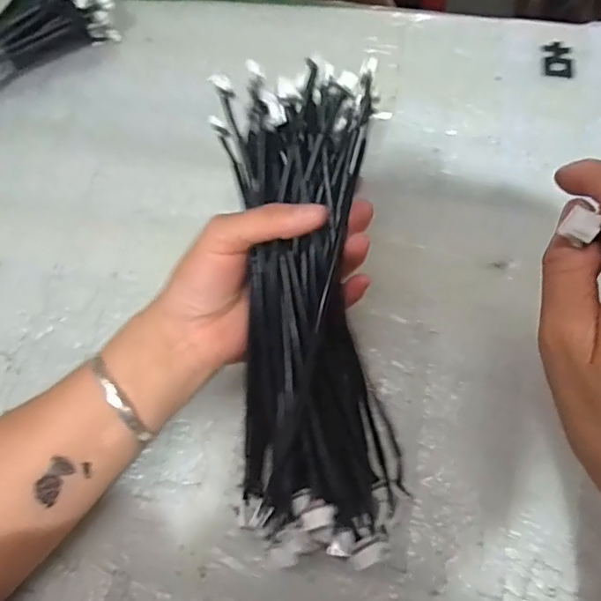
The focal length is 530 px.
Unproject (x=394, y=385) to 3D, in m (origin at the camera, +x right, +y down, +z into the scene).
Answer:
(0.061, 0.056, 0.348)

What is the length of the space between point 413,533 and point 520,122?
0.328 meters

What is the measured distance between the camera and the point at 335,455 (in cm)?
27.3

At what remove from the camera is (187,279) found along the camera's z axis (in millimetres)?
284

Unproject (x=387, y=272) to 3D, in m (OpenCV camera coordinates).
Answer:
(0.063, -0.020, 0.384)

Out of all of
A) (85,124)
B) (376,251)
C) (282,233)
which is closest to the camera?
(282,233)

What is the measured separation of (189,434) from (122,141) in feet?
0.796

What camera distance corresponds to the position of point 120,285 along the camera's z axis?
38.2cm

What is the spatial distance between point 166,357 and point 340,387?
9.5 centimetres

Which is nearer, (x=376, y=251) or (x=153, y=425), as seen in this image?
(x=153, y=425)

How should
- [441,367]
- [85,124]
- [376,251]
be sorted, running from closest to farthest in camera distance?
1. [441,367]
2. [376,251]
3. [85,124]

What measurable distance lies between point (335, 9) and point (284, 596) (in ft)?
1.594

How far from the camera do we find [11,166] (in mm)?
415

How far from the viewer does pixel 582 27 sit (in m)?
0.470

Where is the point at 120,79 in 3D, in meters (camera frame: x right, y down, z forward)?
(-0.155, -0.190, 0.458)

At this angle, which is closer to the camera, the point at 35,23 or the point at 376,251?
the point at 376,251

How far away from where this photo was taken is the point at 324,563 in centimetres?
30.7

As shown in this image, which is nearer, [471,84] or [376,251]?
[376,251]

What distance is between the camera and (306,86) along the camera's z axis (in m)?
0.295

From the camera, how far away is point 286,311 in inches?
11.19

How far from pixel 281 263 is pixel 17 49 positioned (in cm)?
33.4

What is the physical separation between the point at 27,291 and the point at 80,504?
0.551ft

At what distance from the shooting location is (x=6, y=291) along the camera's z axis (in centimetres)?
38.3
